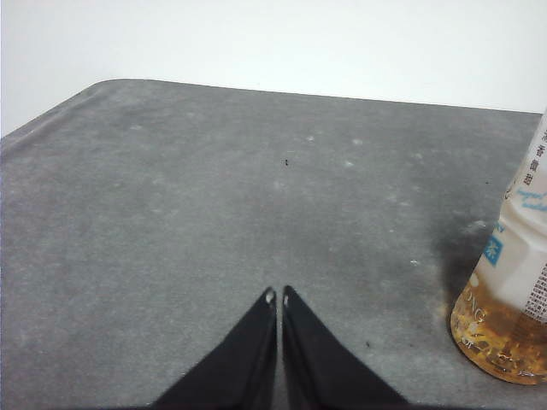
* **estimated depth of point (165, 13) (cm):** 62
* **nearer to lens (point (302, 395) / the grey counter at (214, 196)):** point (302, 395)
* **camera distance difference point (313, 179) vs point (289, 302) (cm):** 33
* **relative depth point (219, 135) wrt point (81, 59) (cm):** -14
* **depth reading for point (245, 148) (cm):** 50
